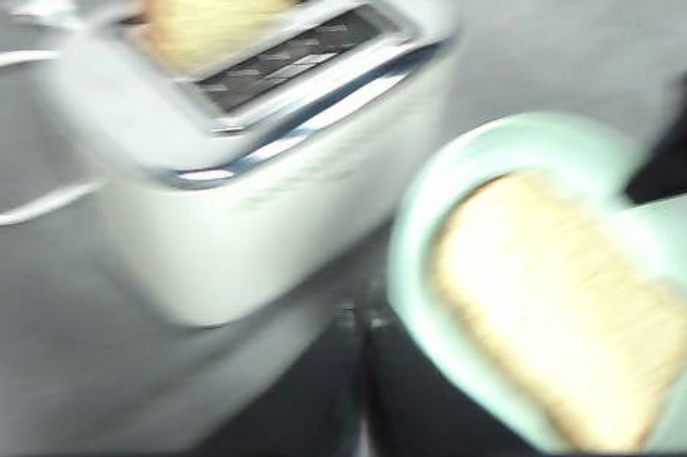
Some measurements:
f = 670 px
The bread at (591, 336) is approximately 9.0 cm in width.
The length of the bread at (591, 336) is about 13.7 cm.
